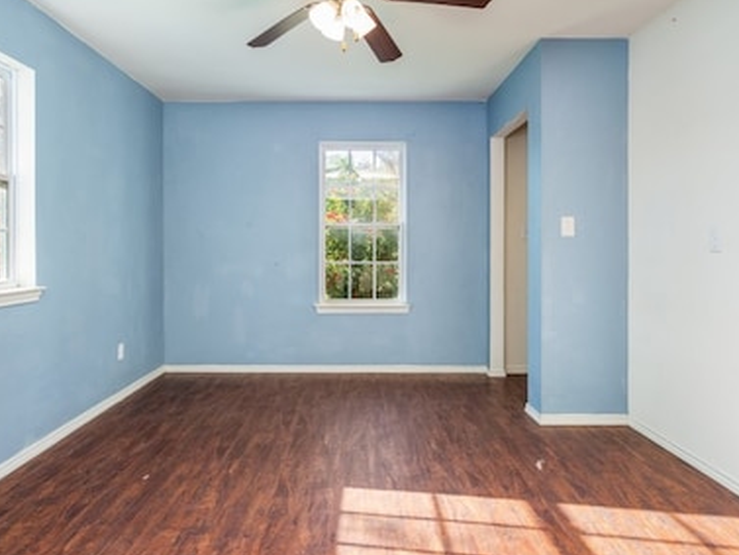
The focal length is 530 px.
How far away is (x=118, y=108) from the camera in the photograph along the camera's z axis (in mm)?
4062

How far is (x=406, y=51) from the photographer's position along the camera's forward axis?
367 cm

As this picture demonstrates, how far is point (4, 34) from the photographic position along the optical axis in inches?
105

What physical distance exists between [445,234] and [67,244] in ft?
10.7

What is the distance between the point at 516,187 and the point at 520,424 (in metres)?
2.41

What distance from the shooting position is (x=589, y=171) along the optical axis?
3.64 metres

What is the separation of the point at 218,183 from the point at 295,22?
2.86 m

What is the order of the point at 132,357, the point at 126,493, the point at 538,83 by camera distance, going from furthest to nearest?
the point at 132,357
the point at 538,83
the point at 126,493

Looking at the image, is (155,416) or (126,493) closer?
(126,493)

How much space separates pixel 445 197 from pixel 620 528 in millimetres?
3360

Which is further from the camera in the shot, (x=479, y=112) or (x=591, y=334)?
(x=479, y=112)

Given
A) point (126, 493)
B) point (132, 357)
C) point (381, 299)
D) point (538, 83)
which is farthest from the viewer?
point (381, 299)

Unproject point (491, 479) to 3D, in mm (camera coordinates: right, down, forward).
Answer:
(632, 1050, 2851)

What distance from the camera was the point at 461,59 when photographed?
3860 mm

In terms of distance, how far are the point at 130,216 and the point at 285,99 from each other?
181 centimetres

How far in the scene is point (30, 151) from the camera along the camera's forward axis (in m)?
2.97

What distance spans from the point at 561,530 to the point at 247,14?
123 inches

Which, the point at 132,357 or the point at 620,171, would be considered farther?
the point at 132,357

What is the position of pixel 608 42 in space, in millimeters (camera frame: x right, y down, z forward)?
(1631, -1618, 3565)

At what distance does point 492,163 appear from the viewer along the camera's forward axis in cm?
495

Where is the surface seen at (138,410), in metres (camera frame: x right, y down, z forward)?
(-1.74, 0.99, 3.96)

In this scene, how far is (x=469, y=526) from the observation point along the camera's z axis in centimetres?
237

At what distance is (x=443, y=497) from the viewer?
2.65m
